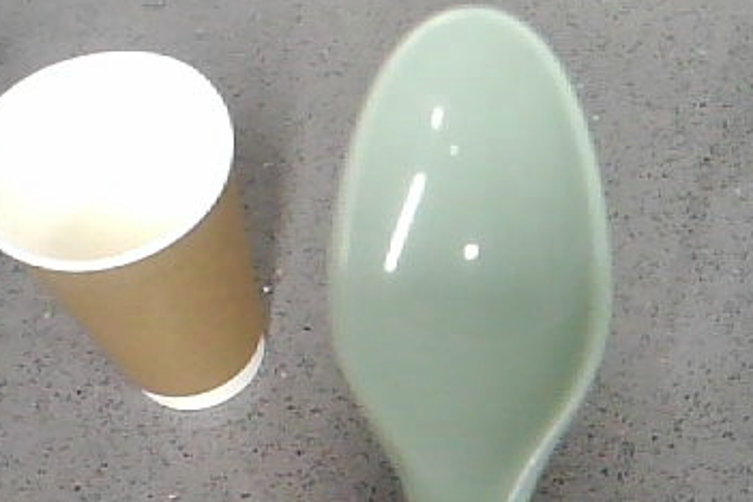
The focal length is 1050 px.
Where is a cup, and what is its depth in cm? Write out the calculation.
Location: (95, 168)
Opposite edges: (19, 82), (265, 325)
Apparent size = √((265 − 19)² + (325 − 82)²) = 346 px
Actual size ≈ 13.0 cm
Depth = focal length × actual size / apparent size = 1050 × 13.0 / 346 = 39.5 cm
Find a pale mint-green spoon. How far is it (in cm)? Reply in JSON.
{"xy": [468, 269], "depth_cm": 15.9}
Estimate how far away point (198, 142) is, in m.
0.380
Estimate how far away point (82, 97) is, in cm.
37.2
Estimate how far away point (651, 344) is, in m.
0.457
